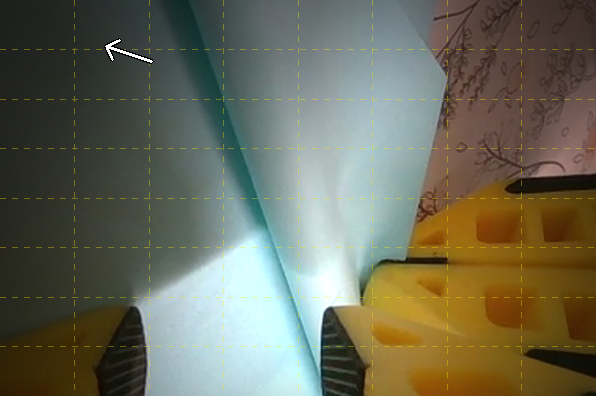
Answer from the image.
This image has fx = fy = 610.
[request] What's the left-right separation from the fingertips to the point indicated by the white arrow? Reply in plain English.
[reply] Looks like 1.6 centimeters to the left.
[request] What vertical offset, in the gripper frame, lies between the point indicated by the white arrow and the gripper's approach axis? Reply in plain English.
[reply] 4.5 centimeters up in the tool frame.
